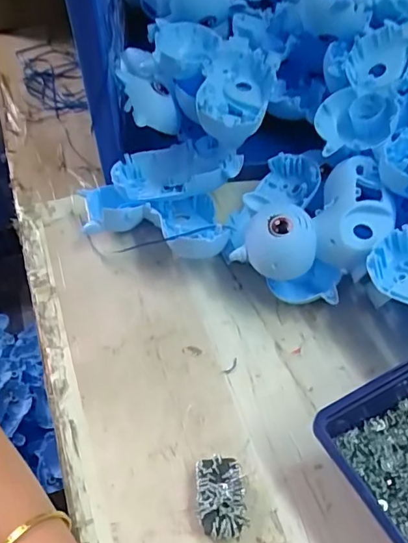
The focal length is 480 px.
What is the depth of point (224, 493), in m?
0.322
